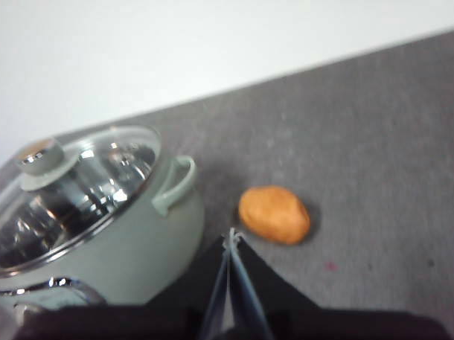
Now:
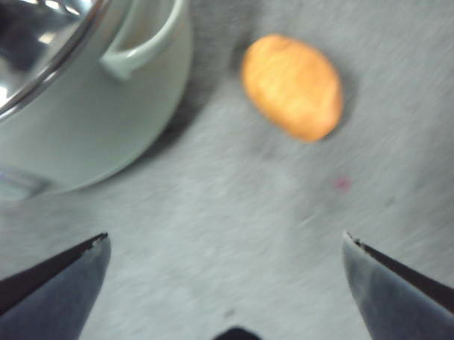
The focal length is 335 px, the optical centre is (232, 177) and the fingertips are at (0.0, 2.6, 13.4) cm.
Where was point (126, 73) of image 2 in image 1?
[164, 209]
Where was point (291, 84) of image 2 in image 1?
[268, 204]
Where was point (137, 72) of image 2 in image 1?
[171, 211]
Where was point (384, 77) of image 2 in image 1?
[334, 199]
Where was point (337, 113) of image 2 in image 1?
[306, 219]
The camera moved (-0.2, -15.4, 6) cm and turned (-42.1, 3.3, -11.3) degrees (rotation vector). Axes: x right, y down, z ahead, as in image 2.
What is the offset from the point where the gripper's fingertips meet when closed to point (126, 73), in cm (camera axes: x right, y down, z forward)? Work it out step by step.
Same point in image 1: (164, 209)
Lens distortion: small
Corrected for the turn = (164, 209) rotated by (42.1, -3.3, 11.3) degrees = (146, -95)
Shift in y = -95 - 73 = -168 px
Pixels from centre = -95 - 177 = -272 px
Depth = (focal length × move down - pixels from centre × move ahead) / shift = (335 × (-15.4) - (-272) × 6) / (-168) = (-5159 - (-1632)) / (-168) = -3527 / (-168) = 21.0 cm
Right of the camera = (x - centre x) × depth / focal length = (126 - 232) × 21.0 / 335 = -6.6 cm
Down from the camera = (y - centre y) × depth / focal length = (73 - 177) × 21.0 / 335 = -6.5 cm
From the fingertips = (right, down, depth) - fingertips = (-6.6, -6.5, 21.0) - (0.0, 2.6, 13.4) = (-6.6, -9.1, 7.6) cm
Would closing now pinch that exact spot? no
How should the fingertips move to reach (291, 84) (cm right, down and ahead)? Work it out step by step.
Same point in image 1: (268, 204)
Lens distortion: small
Corrected for the turn = (268, 204) rotated by (42.1, -3.3, 11.3) degrees = (276, -70)
Shift in y = -70 - 84 = -154 px
Pixels from centre = -70 - 177 = -247 px
Depth = (focal length × move down - pixels from centre × move ahead) / shift = (335 × (-15.4) - (-247) × 6) / (-154) = (-5159 - (-1482)) / (-154) = -3677 / (-154) = 23.9 cm
Right of the camera = (x - centre x) × depth / focal length = (291 - 232) × 23.9 / 335 = 4.2 cm
Down from the camera = (y - centre y) × depth / focal length = (84 - 177) × 23.9 / 335 = -6.6 cm
From the fingertips = (right, down, depth) - fingertips = (4.2, -6.6, 23.9) - (0.0, 2.6, 13.4) = (4.2, -9.2, 10.5) cm
Would closing now pinch that exact spot? no
